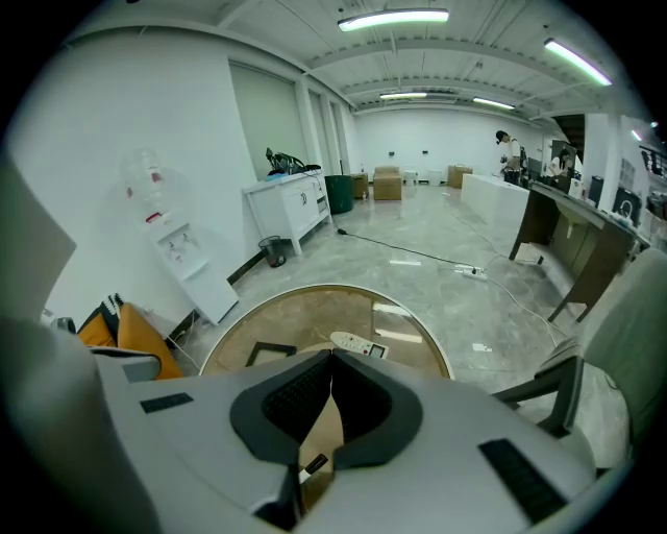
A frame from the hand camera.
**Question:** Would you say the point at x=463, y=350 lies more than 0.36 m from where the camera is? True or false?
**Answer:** true

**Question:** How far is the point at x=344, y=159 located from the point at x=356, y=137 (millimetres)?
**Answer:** About 1489 mm.

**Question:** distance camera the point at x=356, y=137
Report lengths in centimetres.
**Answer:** The camera is 419.3 cm from the point at x=356, y=137.

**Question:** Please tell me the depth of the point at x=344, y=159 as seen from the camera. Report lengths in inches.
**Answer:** Around 147.2 in.

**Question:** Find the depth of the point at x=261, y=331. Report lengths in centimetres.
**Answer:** 43.3 cm from the camera.

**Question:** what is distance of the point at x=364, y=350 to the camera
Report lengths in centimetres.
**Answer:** I'd estimate 30.0 cm.

